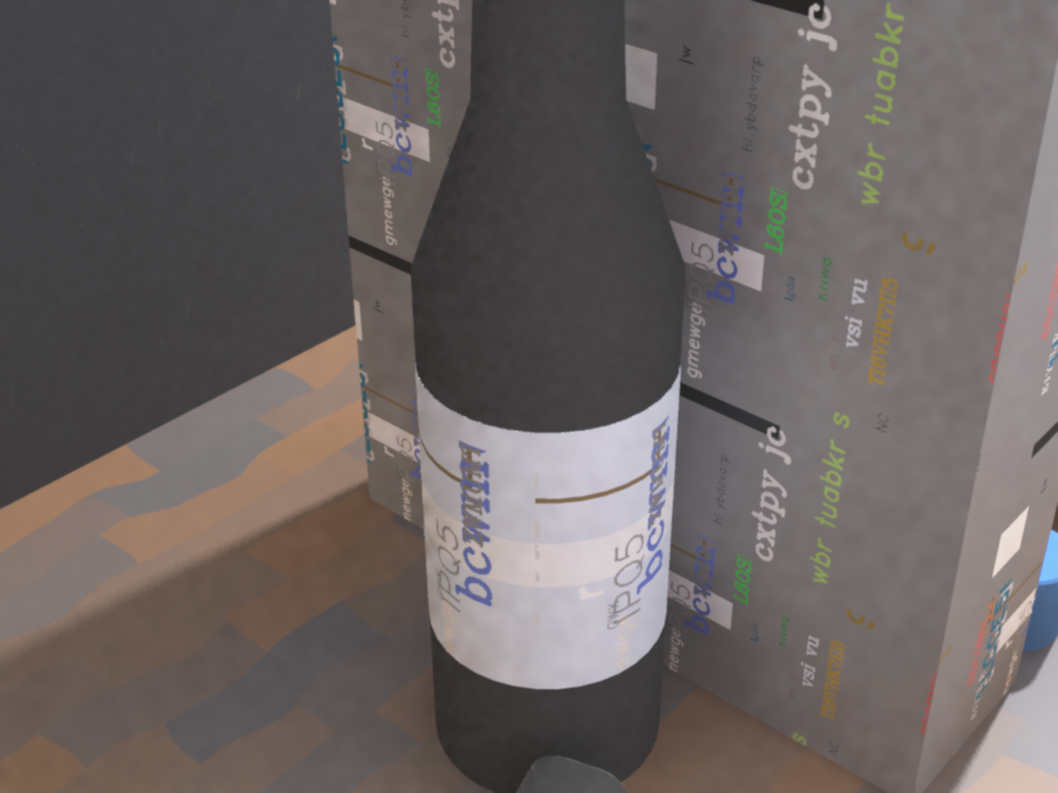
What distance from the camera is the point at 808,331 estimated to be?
1.133 ft

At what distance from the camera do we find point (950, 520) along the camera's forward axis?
0.342 m

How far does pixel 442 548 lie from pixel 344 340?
22.4 cm

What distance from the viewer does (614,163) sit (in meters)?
0.312

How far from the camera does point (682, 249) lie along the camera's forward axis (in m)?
0.360

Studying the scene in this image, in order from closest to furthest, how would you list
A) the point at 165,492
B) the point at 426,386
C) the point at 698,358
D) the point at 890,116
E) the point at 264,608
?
the point at 890,116 → the point at 426,386 → the point at 698,358 → the point at 264,608 → the point at 165,492

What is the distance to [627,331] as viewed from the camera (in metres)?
0.320

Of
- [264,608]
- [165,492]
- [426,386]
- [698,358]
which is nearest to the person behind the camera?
[426,386]

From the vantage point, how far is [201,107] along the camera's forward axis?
1.610 feet

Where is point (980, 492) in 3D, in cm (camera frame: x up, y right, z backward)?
(-2.1, 9.8, -33.9)

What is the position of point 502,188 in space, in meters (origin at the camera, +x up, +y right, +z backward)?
(0.041, -0.005, -0.310)

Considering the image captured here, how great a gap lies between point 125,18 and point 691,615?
238 mm

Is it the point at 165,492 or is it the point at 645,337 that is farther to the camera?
the point at 165,492

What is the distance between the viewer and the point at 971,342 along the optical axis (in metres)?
0.318

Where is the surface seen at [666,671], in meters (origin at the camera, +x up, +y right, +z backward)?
(-0.076, 0.038, -0.432)

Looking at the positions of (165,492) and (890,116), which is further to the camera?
(165,492)

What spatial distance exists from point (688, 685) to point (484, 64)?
19.7 centimetres

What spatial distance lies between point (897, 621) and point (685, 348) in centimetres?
8.1

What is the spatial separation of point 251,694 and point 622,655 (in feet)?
0.371

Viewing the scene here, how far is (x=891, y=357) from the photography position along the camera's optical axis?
33.3 centimetres

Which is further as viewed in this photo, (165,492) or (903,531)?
(165,492)

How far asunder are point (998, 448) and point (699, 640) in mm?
112

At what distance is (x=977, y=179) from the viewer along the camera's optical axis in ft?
0.987
